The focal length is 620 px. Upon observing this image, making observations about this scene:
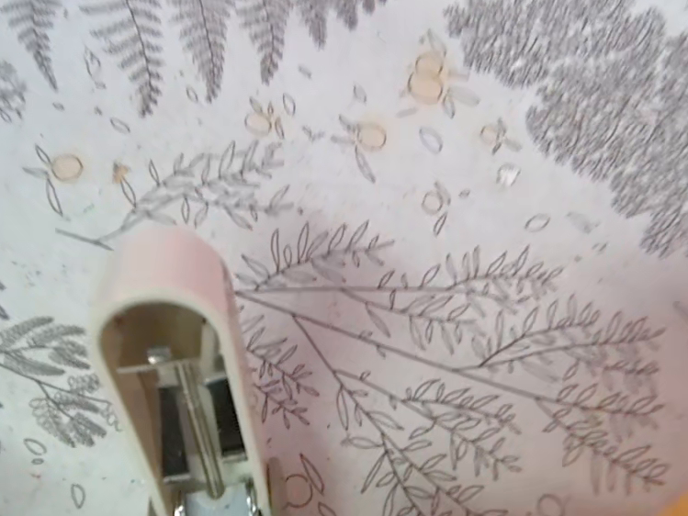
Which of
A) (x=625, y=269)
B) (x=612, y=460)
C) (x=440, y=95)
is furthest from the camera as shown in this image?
(x=440, y=95)

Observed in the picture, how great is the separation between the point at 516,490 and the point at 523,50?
0.127 metres

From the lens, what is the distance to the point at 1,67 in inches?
7.59

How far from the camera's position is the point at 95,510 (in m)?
0.145

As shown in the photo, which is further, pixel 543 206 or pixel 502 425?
pixel 543 206

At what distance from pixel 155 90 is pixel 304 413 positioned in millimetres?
103

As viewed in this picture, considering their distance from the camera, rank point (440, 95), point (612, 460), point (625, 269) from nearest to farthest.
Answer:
point (612, 460), point (625, 269), point (440, 95)

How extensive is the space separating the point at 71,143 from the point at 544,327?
5.63 inches

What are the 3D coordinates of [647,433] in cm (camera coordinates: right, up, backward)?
(7.8, -4.3, -15.6)

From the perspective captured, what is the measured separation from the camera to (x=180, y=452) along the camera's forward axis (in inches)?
4.64

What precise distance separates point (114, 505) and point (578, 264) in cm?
13.5

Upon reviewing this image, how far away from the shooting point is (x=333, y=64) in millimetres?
197

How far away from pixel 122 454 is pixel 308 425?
0.046 metres

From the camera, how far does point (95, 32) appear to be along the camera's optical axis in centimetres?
19.9

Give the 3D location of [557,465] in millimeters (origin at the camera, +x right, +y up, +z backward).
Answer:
(53, -49, -152)

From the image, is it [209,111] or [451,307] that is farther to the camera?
[209,111]

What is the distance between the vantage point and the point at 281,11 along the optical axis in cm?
20.4

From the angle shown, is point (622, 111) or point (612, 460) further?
point (622, 111)

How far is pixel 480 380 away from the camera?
0.524 feet

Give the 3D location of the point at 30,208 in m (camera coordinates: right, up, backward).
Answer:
(-0.088, 0.012, -0.175)

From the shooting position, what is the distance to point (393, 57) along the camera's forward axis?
0.199 m

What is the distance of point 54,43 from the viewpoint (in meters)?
0.197

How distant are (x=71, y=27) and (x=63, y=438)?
12.0cm
